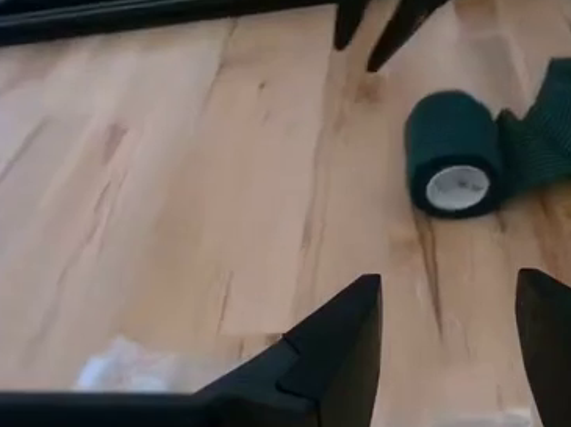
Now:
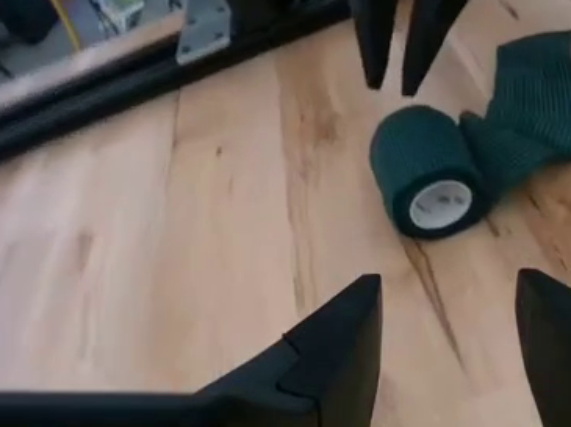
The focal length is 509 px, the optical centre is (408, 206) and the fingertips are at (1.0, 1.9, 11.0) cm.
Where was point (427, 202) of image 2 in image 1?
[445, 182]
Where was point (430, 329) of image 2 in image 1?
[421, 298]
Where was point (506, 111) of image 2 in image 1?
[543, 120]
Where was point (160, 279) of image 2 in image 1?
[179, 187]
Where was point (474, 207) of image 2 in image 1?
[488, 198]
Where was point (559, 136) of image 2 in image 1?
out of view
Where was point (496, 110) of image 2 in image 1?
[534, 116]
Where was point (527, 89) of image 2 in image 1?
[568, 106]
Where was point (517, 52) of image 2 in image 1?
[567, 68]
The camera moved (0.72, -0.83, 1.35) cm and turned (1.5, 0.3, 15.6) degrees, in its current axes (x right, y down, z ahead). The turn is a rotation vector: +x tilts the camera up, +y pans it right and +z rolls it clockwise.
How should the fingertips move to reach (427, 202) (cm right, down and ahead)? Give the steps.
Match in image 1: (445, 182)
Lens distortion: small
With the camera's turn undone = (445, 182) rotated by (-1.5, -0.3, -15.6) degrees = (436, 186)
Shift in y = 186 - 202 = -16 px
Pixels from centre = 186 - 206 = -20 px
Depth = (focal length * move down - pixels from centre * move ahead) / shift = (509 * (-0.83) - (-20) * 1.35) / (-16) = (-422.47 - (-27)) / (-16) = -395.47 / (-16) = 24.7 cm
Right of the camera = (x - centre x) * depth / focal length = (427 - 408) * 24.7 / 509 = 0.9 cm
Down from the camera = (y - centre y) * depth / focal length = (202 - 206) * 24.7 / 509 = -0.2 cm
Offset = (right, down, depth) - fingertips = (0.9, -0.2, 24.7) - (1.0, 1.9, 11.0) = (-0.1, -2.1, 13.7) cm
Between the fingers? no
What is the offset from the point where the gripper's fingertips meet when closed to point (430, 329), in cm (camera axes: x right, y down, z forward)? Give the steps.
Match in image 1: (421, 298)
Lens distortion: small
With the camera's turn undone = (421, 298) rotated by (-1.5, -0.3, -15.6) degrees = (445, 305)
Shift in y = 305 - 329 = -24 px
Pixels from centre = 305 - 206 = 99 px
Depth = (focal length * move down - pixels from centre * move ahead) / shift = (509 * (-0.83) - 99 * 1.35) / (-24) = (-422.47 - 133.65) / (-24) = -556.12 / (-24) = 23.2 cm
Right of the camera = (x - centre x) * depth / focal length = (430 - 408) * 23.2 / 509 = 1.0 cm
Down from the camera = (y - centre y) * depth / focal length = (329 - 206) * 23.2 / 509 = 5.6 cm
Offset = (right, down, depth) - fingertips = (1.0, 5.6, 23.2) - (1.0, 1.9, 11.0) = (0.0, 3.7, 12.2) cm
Between the fingers? no
